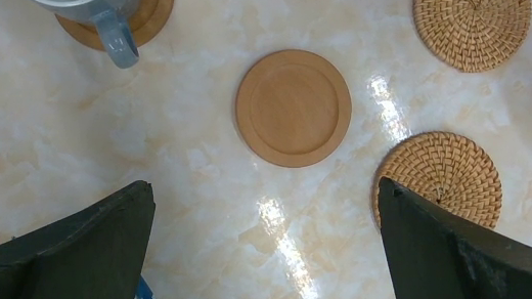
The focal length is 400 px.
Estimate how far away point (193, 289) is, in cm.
30.8
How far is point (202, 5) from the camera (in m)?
0.305
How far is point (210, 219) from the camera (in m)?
0.308
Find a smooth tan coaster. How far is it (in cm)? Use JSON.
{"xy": [293, 101], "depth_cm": 30.7}
